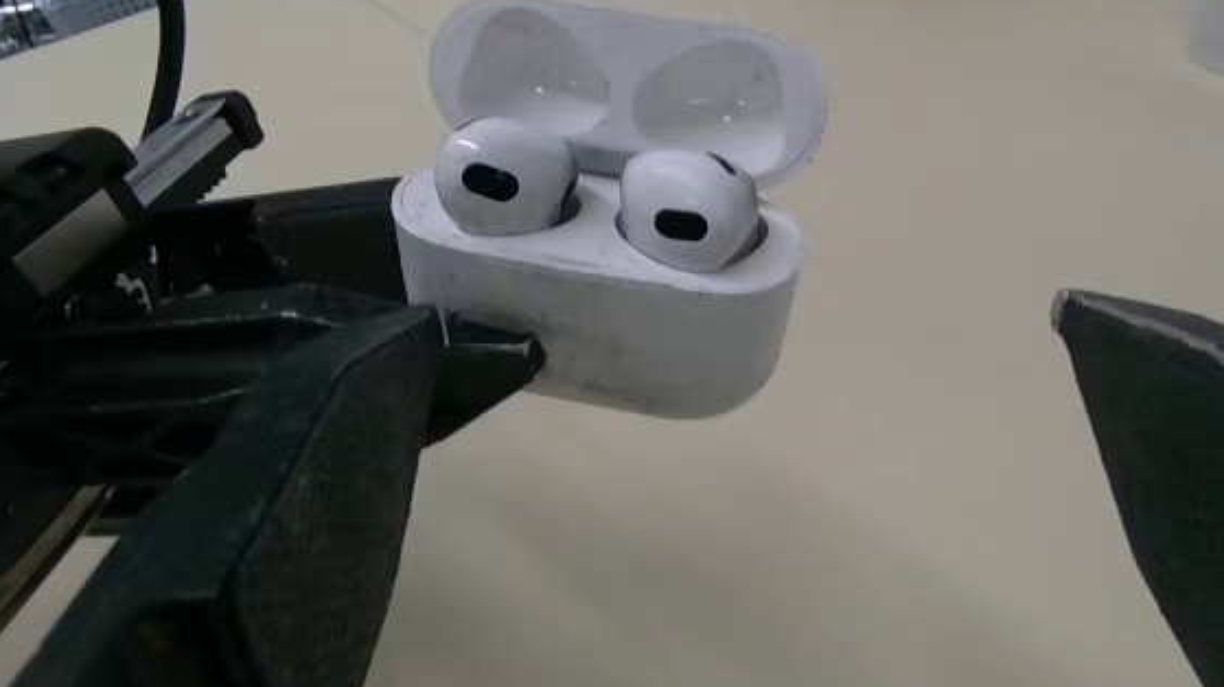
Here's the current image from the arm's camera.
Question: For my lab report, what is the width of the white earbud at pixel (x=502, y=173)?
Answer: The white earbud at pixel (x=502, y=173): about 0.7 in.

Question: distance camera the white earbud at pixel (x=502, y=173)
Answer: Depth: 4.3 in.

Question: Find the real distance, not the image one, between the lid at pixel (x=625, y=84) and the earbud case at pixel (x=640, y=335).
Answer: Around 1.3 in, point to point.

